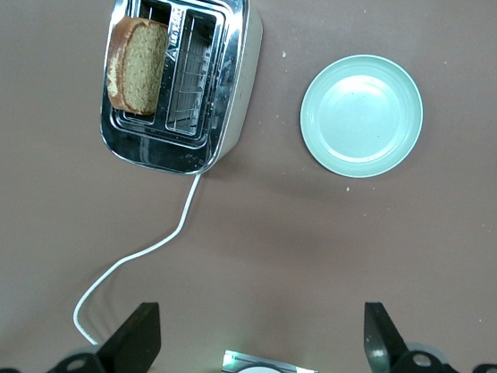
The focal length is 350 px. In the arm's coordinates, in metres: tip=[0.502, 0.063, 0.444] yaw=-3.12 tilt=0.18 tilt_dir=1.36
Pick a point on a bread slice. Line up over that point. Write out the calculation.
Bread slice: pixel (138, 42)
Spot straight below the gripper: (289, 145)
Error right in the image ≈ -0.153 m
Error up in the image ≈ 0.150 m
Image right, in the arm's axes = (cos(yaw), sin(yaw)) = (cos(-3.12), sin(-3.12)) = (-1.000, -0.022)
Image up, in the arm's axes = (-sin(yaw), cos(yaw)) = (0.022, -1.000)
Move = error right × image right + error up × image up = -0.153 × (-1.000, -0.022) + 0.150 × (0.022, -1.000) = (0.156, -0.147) m
Target = tip + move = (0.502, 0.063) + (0.156, -0.147) = (0.658, -0.084) m
Length of the move = √(0.156² + (-0.147)²) = 0.214 m
Lined up before the move (within 0.02 m)? 0.214 ≥ 0.02, so no
